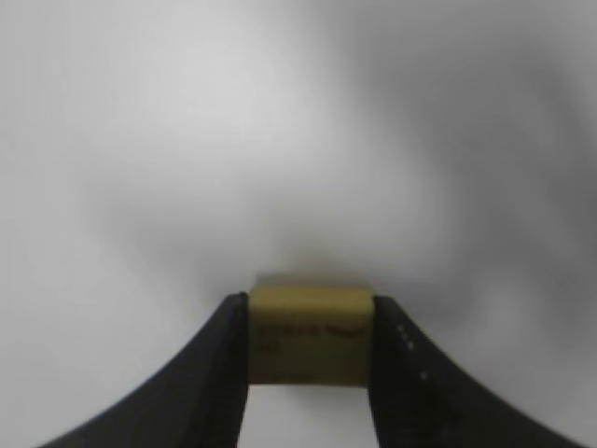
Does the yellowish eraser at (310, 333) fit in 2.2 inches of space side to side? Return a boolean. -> true
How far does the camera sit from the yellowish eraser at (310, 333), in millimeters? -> Around 108 millimeters.
